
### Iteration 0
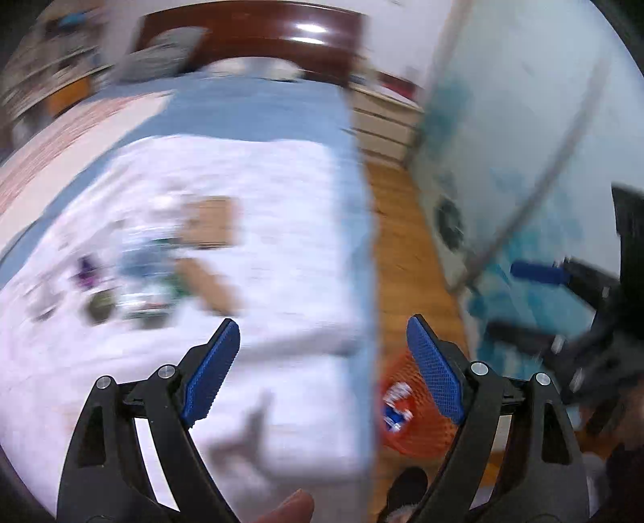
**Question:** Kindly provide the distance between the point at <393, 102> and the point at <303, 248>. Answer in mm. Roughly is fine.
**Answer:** The direct distance between the point at <393, 102> and the point at <303, 248> works out to 1450 mm.

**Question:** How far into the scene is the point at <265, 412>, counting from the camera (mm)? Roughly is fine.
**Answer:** From where the picture was taken, the point at <265, 412> is about 160 mm away.

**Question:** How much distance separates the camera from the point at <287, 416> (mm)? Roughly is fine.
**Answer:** Relative to the camera, the point at <287, 416> sits at a depth of 162 mm.


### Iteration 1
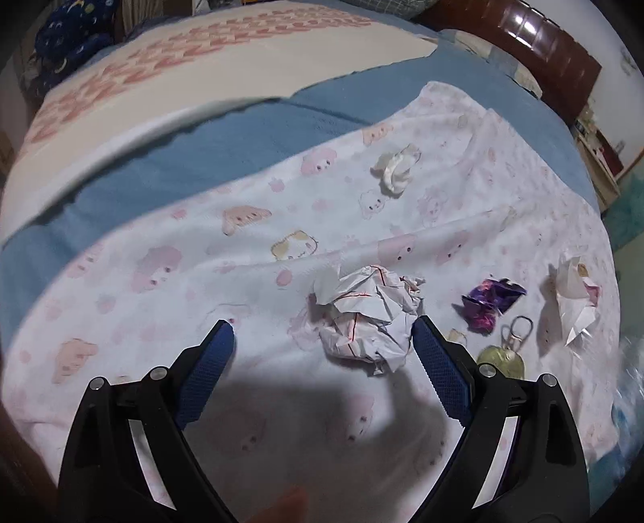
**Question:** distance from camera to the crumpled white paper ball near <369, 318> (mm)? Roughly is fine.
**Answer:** The crumpled white paper ball near <369, 318> lies at roughly 107 mm from the camera.

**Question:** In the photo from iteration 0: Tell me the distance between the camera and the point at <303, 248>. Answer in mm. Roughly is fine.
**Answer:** The distance from the camera to the point at <303, 248> is 304 mm.

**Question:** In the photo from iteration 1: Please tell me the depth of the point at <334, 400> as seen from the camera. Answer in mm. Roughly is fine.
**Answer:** The z-distance from the camera to the point at <334, 400> is 109 mm.

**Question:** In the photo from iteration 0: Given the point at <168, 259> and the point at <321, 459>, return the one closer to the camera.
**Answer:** Of the point at <168, 259> and the point at <321, 459>, the lower depth value goes to the point at <321, 459>.

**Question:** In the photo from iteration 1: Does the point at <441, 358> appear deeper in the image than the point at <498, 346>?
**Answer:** No.

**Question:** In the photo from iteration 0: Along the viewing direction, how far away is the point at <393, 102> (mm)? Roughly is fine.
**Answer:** The distance between the lens and the point at <393, 102> is 1283 mm.

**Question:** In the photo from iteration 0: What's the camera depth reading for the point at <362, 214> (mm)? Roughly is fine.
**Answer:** The z-distance from the camera to the point at <362, 214> is 430 mm.

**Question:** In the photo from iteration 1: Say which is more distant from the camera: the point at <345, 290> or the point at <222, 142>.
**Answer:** Of the point at <345, 290> and the point at <222, 142>, the one with the larger depth is the point at <222, 142>.

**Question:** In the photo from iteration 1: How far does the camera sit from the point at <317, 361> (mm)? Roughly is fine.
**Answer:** As far as I can tell, the point at <317, 361> is 122 mm from the camera.

